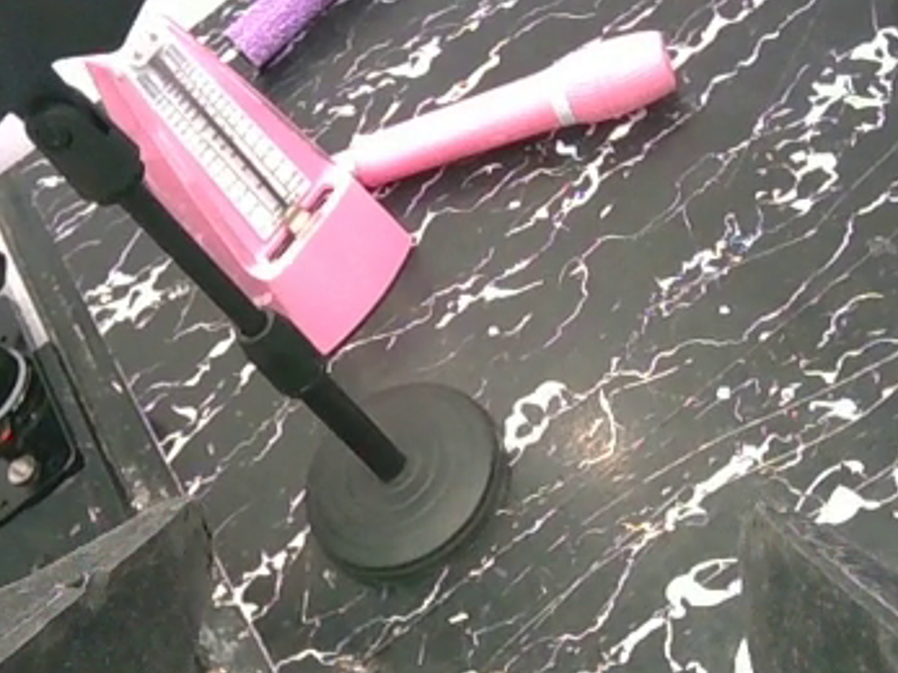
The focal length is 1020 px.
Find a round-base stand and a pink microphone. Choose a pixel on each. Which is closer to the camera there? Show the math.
Round-base stand: pixel (384, 531), depth ≈ 50.2 cm
Pink microphone: pixel (614, 78), depth ≈ 58.2 cm
Compare the depths: 50.2 < 58.2
Answer: round-base stand
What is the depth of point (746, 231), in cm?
53.5
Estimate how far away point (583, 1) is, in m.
0.684
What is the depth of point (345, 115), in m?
0.715
